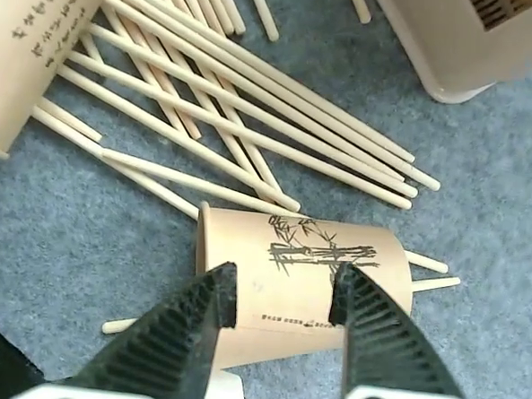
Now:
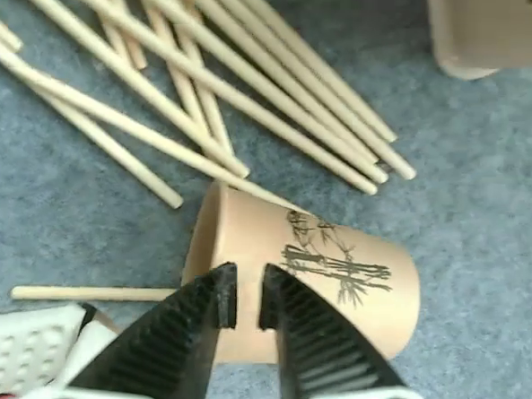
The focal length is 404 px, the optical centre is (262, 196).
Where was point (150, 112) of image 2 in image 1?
[209, 172]
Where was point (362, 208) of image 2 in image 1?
[403, 223]
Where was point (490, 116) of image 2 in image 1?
[487, 128]
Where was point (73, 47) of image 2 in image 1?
[140, 132]
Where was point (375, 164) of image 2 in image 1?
[403, 182]
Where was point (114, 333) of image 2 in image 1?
hidden
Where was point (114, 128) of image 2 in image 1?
[178, 187]
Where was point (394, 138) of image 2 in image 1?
[413, 159]
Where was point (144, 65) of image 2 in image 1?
[200, 135]
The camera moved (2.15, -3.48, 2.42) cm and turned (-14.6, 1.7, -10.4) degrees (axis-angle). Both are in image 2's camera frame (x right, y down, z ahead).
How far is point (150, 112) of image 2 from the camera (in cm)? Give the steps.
Match in image 1: (209, 172)
Lens distortion: small
Without the rotation = (209, 172) rotated by (14.6, -1.7, 10.4) degrees = (209, 54)
Parallax in x = 209 - 150 = 59 px
Pixels from centre = 209 - 262 = -53 px
Depth = (focal length * move right - pixels from centre * move ahead) / parallax = (404 * 2.15 - (-53) * 2.42) / 59 = (868.6 - (-128.26)) / 59 = 996.86 / 59 = 16.9 cm
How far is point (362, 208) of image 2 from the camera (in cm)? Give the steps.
Match in image 1: (403, 223)
Lens distortion: small
Without the rotation = (403, 223) rotated by (14.6, -1.7, 10.4) degrees = (393, 144)
Parallax in y = 144 - 208 = -64 px
Pixels from centre = 144 - 196 = -52 px
Depth = (focal length * move down - pixels from centre * move ahead) / parallax = (404 * (-3.48) - (-52) * 2.42) / (-64) = (-1405.92 - (-125.84)) / (-64) = -1280.08 / (-64) = 20.0 cm
